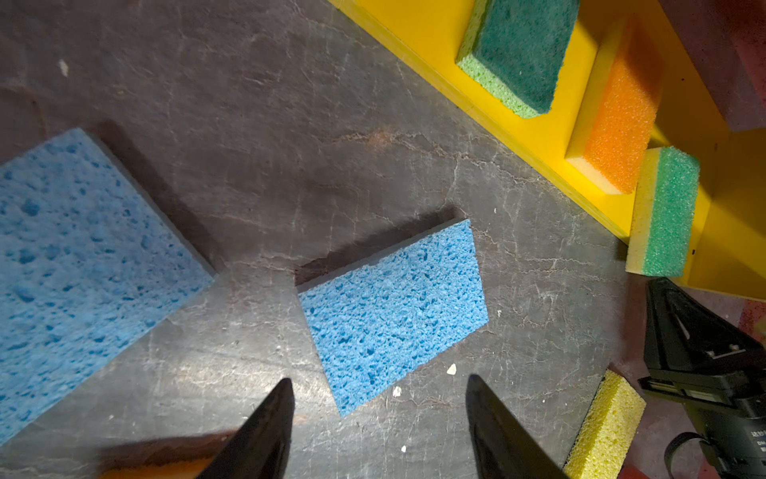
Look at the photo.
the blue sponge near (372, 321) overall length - 118 mm
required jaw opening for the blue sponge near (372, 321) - 77 mm
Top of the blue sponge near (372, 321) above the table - 16 mm
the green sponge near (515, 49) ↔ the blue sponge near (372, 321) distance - 180 mm
